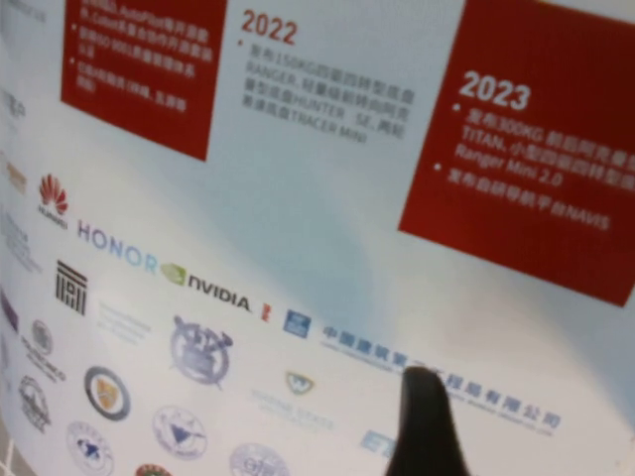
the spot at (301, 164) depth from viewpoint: 5.8 inches
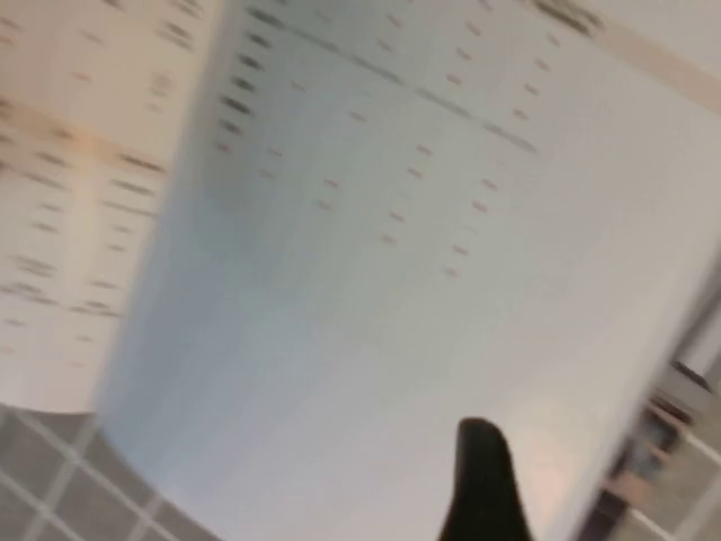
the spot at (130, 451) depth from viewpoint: 12.8 inches
